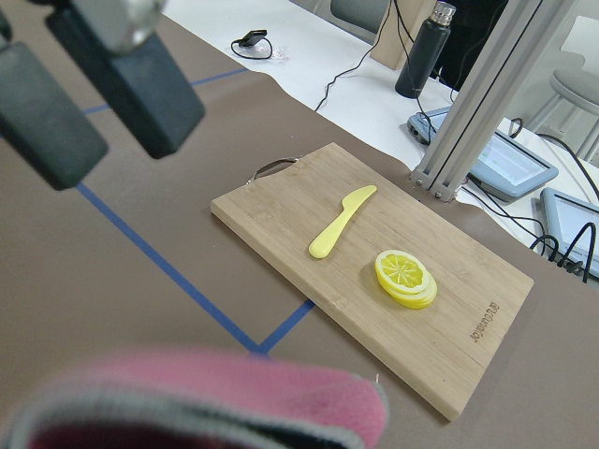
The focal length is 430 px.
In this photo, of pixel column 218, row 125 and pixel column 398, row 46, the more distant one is pixel column 398, row 46.
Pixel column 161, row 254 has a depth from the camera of 0.437 m.
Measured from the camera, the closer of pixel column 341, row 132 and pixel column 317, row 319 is pixel column 317, row 319.
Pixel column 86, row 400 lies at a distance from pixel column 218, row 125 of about 0.527 m.
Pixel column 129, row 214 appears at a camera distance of 0.465 m.
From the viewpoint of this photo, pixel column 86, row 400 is 0.143 m away.
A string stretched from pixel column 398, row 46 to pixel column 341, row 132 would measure 0.626 m.
